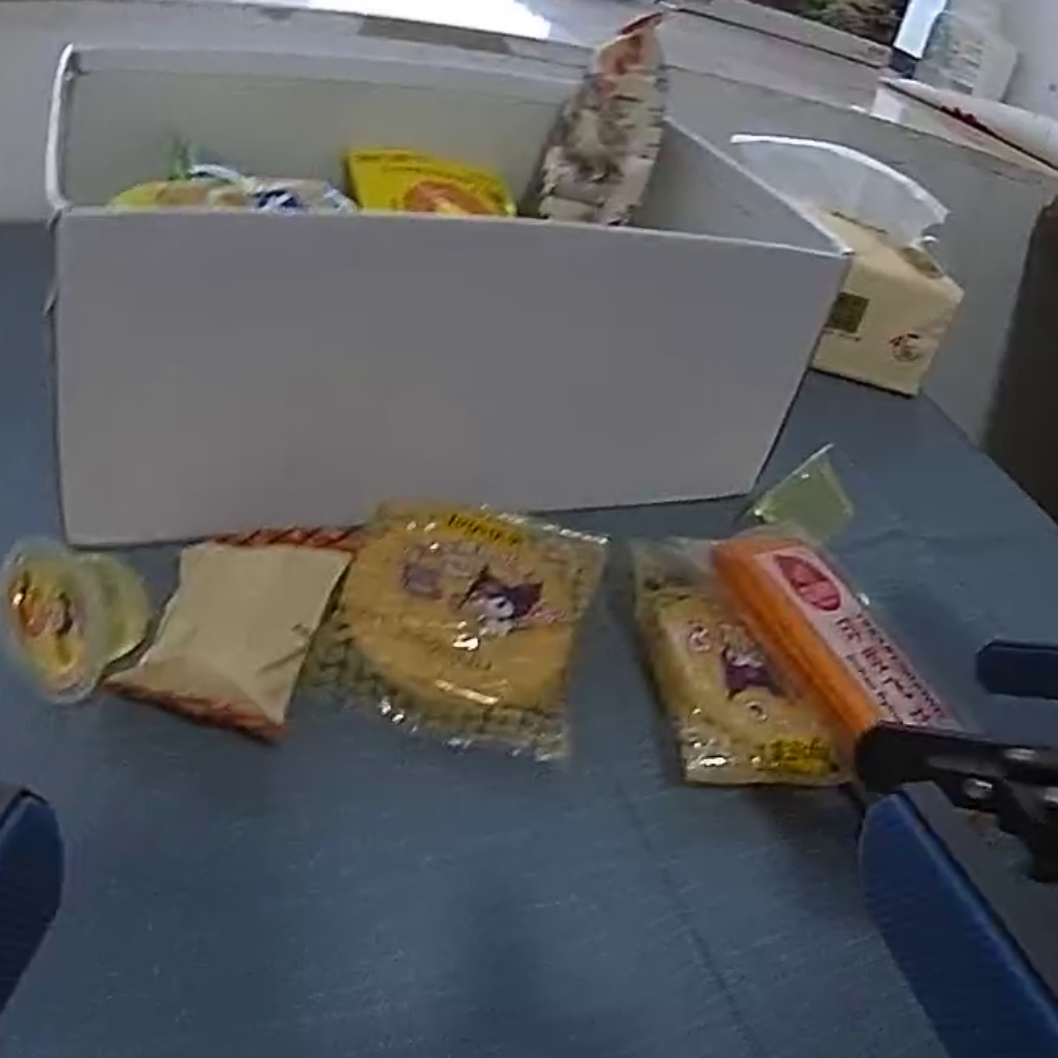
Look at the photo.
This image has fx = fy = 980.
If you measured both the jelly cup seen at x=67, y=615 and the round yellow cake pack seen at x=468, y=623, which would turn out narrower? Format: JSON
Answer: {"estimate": "jelly cup"}
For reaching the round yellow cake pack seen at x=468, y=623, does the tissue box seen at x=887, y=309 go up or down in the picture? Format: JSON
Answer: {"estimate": "down"}
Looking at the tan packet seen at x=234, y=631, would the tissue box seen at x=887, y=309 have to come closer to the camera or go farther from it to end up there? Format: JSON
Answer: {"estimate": "closer"}
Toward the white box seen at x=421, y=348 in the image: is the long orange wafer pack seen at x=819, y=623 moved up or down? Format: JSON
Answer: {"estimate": "up"}
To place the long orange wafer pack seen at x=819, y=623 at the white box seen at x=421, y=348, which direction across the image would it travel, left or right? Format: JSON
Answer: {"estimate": "left"}
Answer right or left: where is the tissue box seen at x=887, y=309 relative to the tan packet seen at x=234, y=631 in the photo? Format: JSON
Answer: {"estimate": "right"}
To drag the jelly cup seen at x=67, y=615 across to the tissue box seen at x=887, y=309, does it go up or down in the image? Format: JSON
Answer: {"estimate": "up"}
